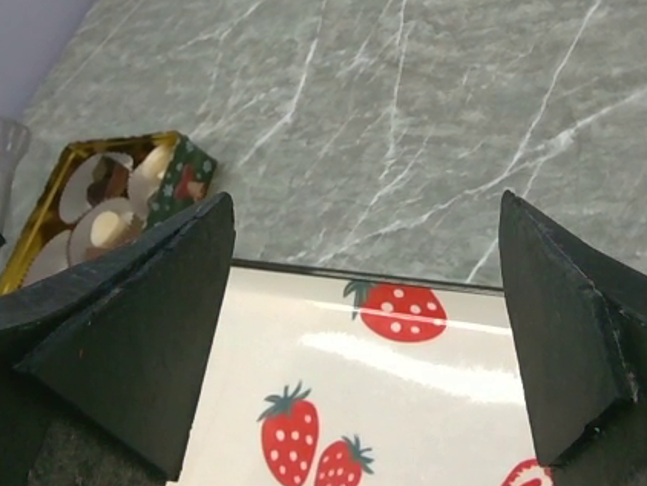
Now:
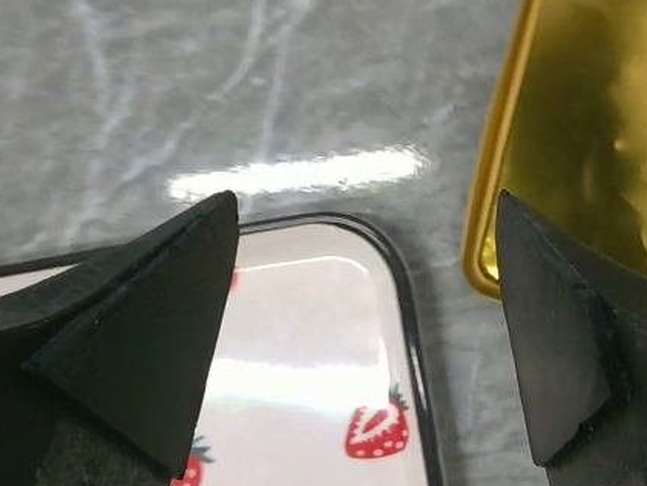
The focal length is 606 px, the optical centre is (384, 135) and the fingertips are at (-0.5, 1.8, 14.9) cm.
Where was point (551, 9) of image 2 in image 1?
out of view
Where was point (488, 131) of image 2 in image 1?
out of view
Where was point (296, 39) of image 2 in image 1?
[548, 168]
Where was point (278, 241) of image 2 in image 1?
[476, 305]
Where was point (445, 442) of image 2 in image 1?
out of view
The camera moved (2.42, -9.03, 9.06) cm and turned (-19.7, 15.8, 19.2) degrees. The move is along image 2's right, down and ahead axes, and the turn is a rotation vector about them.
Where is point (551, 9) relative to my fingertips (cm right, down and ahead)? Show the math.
Same point in image 1: out of view, so can't triangulate
Estimated depth: about 29.1 cm
Right of the camera = (x - centre x) * depth / focal length = (551 - 384) * 29.1 / 606 = 8.0 cm
Down from the camera = (y - centre y) * depth / focal length = (9 - 135) * 29.1 / 606 = -6.1 cm
Offset = (right, down, depth) - fingertips = (8.0, -6.1, 29.1) - (-0.5, 1.8, 14.9) = (8.5, -7.9, 14.2) cm
Would the fingertips close on that exact spot? no
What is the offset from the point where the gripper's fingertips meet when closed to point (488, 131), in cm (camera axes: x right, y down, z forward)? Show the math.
Same point in image 1: out of view, so can't triangulate
Estimated depth: about 28.7 cm
Right of the camera = (x - centre x) * depth / focal length = (488 - 384) * 28.7 / 606 = 4.9 cm
Down from the camera = (y - centre y) * depth / focal length = (131 - 135) * 28.7 / 606 = -0.2 cm
Offset = (right, down, depth) - fingertips = (4.9, -0.2, 28.7) - (-0.5, 1.8, 14.9) = (5.4, -2.0, 13.8) cm
Would the fingertips close on that exact spot? no
